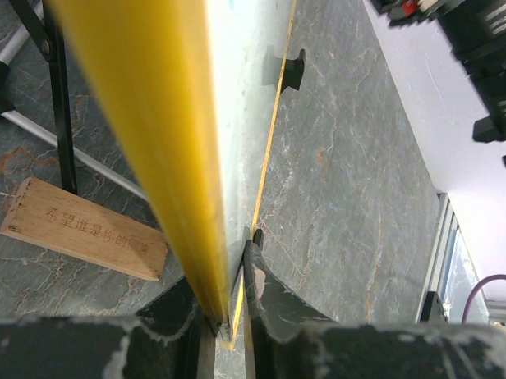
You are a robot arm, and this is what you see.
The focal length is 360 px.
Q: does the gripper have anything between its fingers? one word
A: Yes
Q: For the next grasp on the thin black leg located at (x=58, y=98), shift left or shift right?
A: Left.
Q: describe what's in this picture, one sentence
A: A dark gripper is around a long white and yellow object above a grey veined surface, with a wooden block and thin black and silver bars on the left.
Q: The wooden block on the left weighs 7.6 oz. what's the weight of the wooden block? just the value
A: 7.6 oz
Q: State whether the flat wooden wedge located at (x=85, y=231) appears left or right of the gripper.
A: Left.
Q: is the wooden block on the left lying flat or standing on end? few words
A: lying flat
